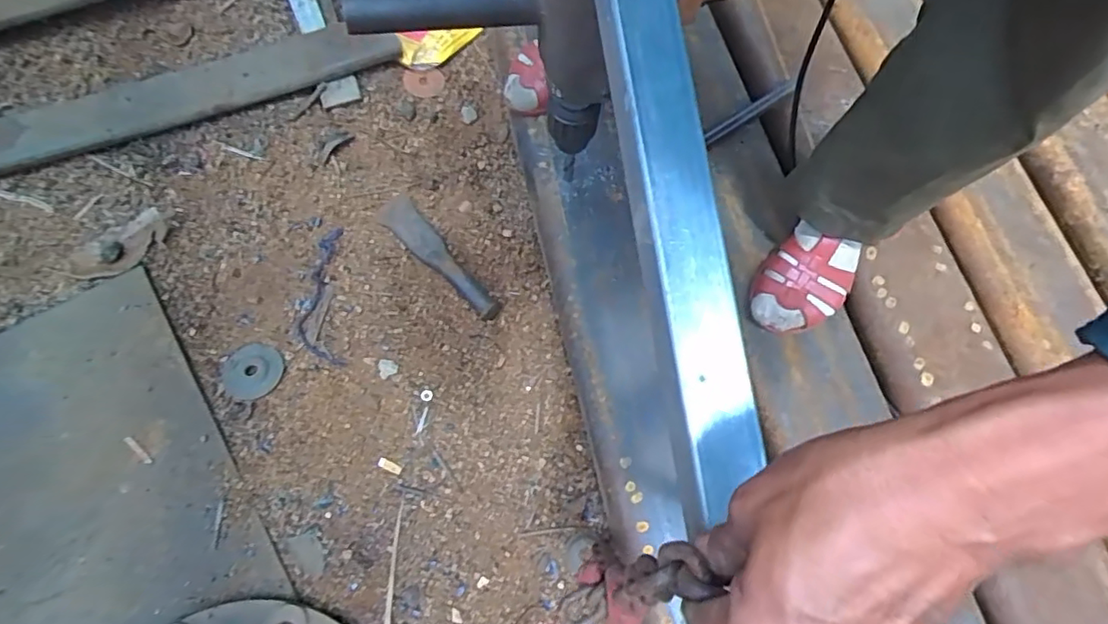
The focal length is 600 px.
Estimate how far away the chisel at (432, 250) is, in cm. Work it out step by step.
Endpoints: (387, 203), (497, 313)
Real size ≈ 21.5 cm
Size in pixels = √((497 − 387)² + (313 − 203)²) = 156 px
Distance from the camera = focal length × real size ÷ size in pixels = 600 × 21.5 ÷ 156 = 82.7 cm
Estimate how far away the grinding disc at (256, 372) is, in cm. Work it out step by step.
Endpoints: (220, 371), (284, 371)
Real size ≈ 8.2 cm
Size in pixels = 284 − 220 = 64 px
Distance from the camera = focal length × real size ÷ size in pixels = 600 × 8.2 ÷ 64 = 76.9 cm
